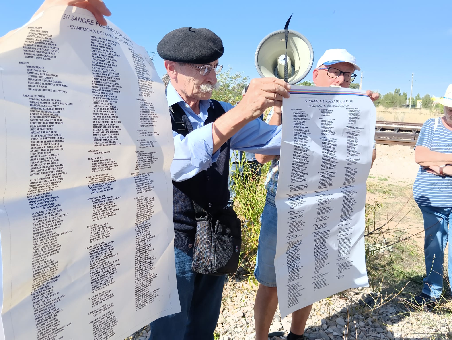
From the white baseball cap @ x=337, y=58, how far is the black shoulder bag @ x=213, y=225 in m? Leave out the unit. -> 0.88
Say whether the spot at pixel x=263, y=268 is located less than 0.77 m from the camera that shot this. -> Nope
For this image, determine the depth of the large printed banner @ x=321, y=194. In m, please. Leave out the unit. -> 1.47
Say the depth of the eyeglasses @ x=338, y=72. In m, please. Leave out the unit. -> 1.80
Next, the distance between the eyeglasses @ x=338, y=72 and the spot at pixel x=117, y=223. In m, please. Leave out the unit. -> 1.18
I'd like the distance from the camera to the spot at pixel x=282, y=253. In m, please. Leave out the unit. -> 1.40
